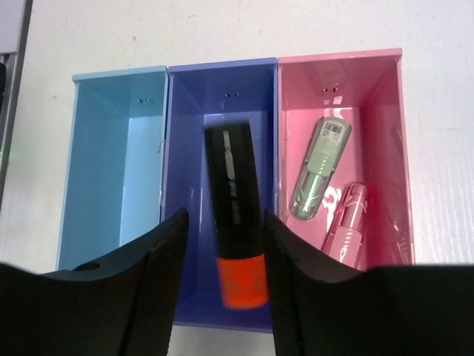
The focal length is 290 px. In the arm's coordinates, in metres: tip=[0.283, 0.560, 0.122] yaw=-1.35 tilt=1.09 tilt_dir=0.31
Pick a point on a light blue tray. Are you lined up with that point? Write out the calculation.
Light blue tray: at (110, 147)
Going straight down, the gripper lands at: (227, 215)
Offset right in the picture ≈ -0.119 m
Offset up in the picture ≈ 0.065 m
Picture right, in the arm's axes = (cos(yaw), sin(yaw)) = (cos(-1.35), sin(-1.35)) = (0.219, -0.976)
Picture up, in the arm's axes = (-sin(yaw), cos(yaw)) = (0.976, 0.219)
Move = offset right · picture right + offset up · picture up = -0.119 · (0.219, -0.976) + 0.065 · (0.976, 0.219) = (0.037, 0.130) m
New position = tip + move = (0.283, 0.560) + (0.037, 0.130) = (0.320, 0.690) m
Length of the move = √(0.037² + 0.130²) = 0.135 m
Lined up (within 0.02 m)? 0.135 ≥ 0.02, so no
